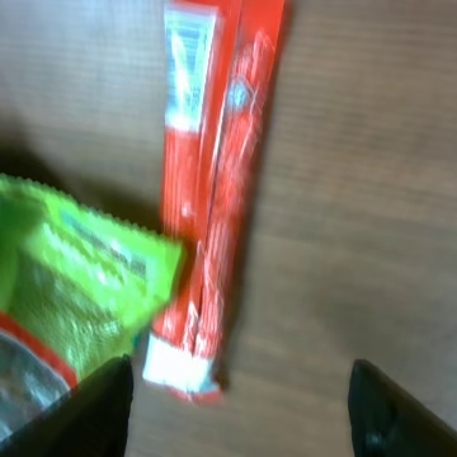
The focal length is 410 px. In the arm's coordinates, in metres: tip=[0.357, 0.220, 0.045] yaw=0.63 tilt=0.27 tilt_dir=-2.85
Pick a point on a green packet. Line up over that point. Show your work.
Green packet: pixel (84, 268)
Spot straight below the gripper: (282, 272)
Error right in the picture ≈ -0.073 m
Error up in the picture ≈ -0.001 m
Picture right, in the arm's axes = (cos(yaw), sin(yaw)) = (cos(0.63), sin(0.63)) = (0.808, 0.589)
Picture up, in the arm's axes = (-sin(yaw), cos(yaw)) = (-0.589, 0.808)
Move = error right × picture right + error up × picture up = -0.073 × (0.808, 0.589) + (-0.001) × (-0.589, 0.808) = (-0.058, -0.044) m
New position = tip + move = (0.357, 0.220) + (-0.058, -0.044) = (0.299, 0.176) m
Length of the move = √((-0.058)² + (-0.044)²) = 0.073 m
Lined up to begin with (within 0.02 m)? 0.073 ≥ 0.02, so no
